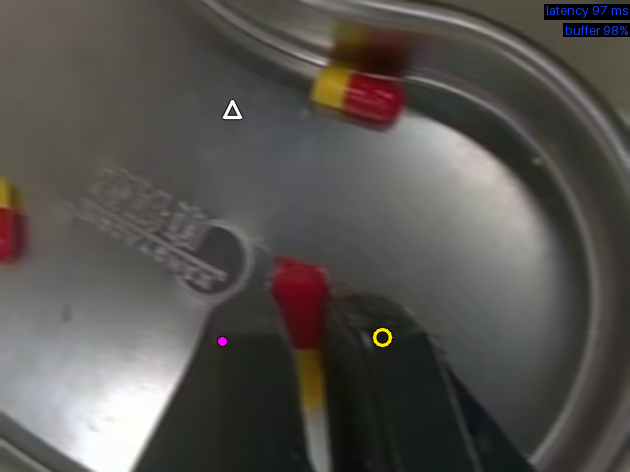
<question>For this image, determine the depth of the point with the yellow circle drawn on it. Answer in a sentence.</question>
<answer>The point with the yellow circle drawn on it sits 3.1 inches from the camera.</answer>
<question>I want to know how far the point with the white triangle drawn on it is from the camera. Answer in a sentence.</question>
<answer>The point with the white triangle drawn on it lies at roughly 6.2 inches from the camera.</answer>
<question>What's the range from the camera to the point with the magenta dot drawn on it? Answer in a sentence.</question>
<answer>The range from the camera to the point with the magenta dot drawn on it is 3.0 inches.</answer>
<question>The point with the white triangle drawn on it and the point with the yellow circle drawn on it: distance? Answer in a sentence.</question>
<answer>The distance of the point with the white triangle drawn on it from the point with the yellow circle drawn on it is about 3.4 inches.</answer>
